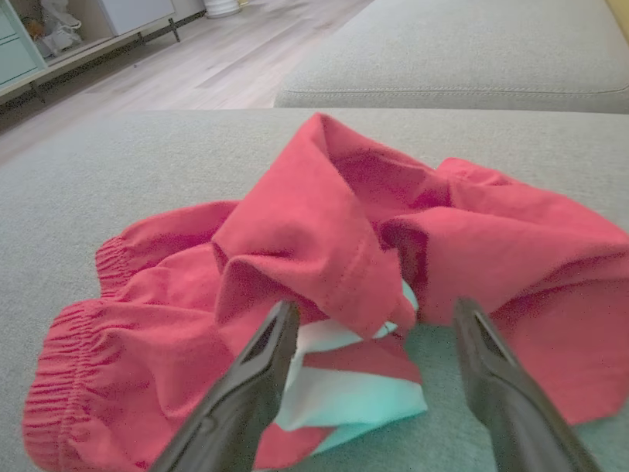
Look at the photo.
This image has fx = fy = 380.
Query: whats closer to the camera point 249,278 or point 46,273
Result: Point 249,278
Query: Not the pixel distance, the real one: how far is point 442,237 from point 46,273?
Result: About 28.9 cm
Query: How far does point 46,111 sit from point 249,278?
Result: About 252.1 cm
